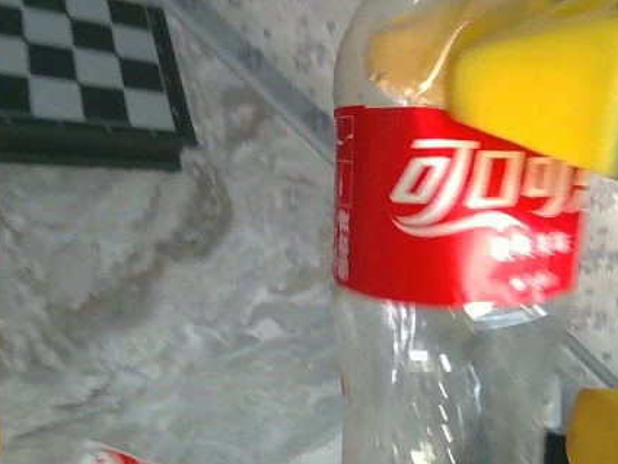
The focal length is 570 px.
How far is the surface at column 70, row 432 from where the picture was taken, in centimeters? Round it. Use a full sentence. From the viewpoint of this photo, the surface at column 70, row 432 is 38 centimeters away.
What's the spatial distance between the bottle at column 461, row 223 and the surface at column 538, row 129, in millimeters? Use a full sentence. A straight line from the bottle at column 461, row 223 to the surface at column 538, row 129 would be 27 millimeters long.
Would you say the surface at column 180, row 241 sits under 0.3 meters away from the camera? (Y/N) N.
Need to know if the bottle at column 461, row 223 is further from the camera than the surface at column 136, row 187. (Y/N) N.
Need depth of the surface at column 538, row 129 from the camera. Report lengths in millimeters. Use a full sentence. The camera sees the surface at column 538, row 129 at a depth of 125 millimeters.
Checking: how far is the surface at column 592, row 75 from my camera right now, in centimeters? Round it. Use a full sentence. The depth of the surface at column 592, row 75 is 12 centimeters.
